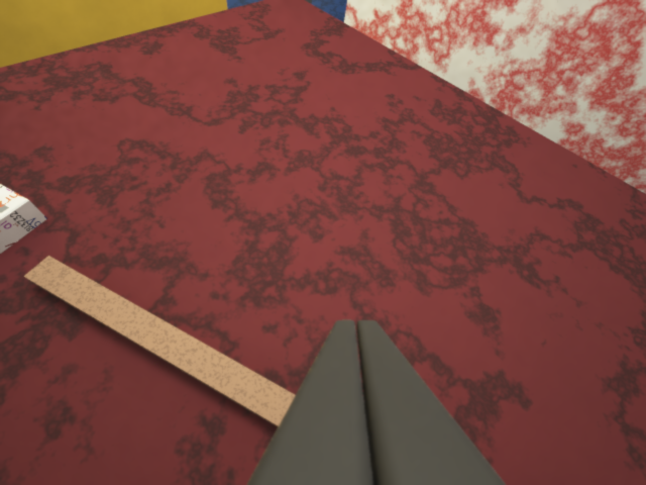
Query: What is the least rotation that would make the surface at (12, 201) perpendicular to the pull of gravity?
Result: About 1 deg
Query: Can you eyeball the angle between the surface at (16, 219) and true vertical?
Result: About 0 deg
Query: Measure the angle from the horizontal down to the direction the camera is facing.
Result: About 56 deg
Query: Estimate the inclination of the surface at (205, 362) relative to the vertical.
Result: About 90 deg
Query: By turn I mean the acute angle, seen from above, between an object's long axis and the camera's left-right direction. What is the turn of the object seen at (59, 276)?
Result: About 26 deg
